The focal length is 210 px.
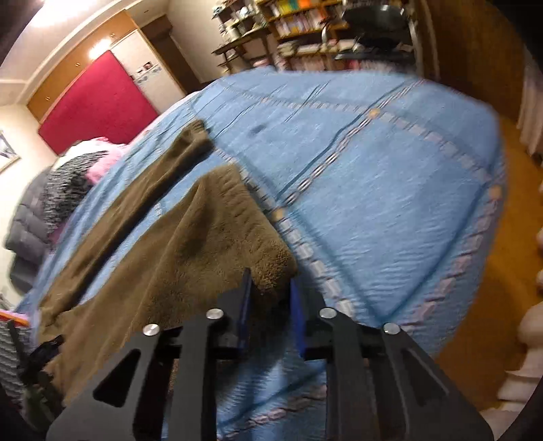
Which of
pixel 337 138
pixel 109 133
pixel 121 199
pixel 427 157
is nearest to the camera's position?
pixel 427 157

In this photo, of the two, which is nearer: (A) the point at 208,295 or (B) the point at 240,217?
(A) the point at 208,295

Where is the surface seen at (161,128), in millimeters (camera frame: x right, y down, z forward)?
(-358, -315, 578)

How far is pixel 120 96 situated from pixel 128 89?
168mm

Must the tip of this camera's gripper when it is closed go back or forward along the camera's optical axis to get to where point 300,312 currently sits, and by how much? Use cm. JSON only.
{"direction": "back", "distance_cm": 5.1}

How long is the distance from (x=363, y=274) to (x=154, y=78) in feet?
13.849

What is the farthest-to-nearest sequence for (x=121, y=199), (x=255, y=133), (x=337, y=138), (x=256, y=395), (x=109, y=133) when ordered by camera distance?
(x=109, y=133) → (x=121, y=199) → (x=255, y=133) → (x=337, y=138) → (x=256, y=395)

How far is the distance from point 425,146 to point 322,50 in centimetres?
217.3

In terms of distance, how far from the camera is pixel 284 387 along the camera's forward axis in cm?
8.7

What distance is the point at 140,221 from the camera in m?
0.304

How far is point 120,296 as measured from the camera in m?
0.161

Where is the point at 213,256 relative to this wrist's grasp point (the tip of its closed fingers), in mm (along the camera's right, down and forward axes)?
(-38, -14, 6)

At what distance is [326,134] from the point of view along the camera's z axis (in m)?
0.181

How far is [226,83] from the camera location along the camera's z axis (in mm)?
550

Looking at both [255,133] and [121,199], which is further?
[121,199]

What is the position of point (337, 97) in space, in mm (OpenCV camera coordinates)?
(83, -150, 210)

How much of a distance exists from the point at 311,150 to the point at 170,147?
12.06 inches

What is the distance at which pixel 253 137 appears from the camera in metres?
0.278

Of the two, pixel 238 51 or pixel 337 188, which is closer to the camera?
pixel 337 188

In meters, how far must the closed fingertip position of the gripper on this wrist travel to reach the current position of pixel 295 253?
0.024

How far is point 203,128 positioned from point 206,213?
11.06 inches

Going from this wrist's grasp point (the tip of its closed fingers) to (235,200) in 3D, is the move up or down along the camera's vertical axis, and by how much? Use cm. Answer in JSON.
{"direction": "up", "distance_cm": 5.3}

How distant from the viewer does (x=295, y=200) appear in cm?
16.0

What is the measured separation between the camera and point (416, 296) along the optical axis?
0.084 m

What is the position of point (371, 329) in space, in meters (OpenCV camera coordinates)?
(0.041, 0.042, 0.068)

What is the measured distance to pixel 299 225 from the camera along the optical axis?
148 mm
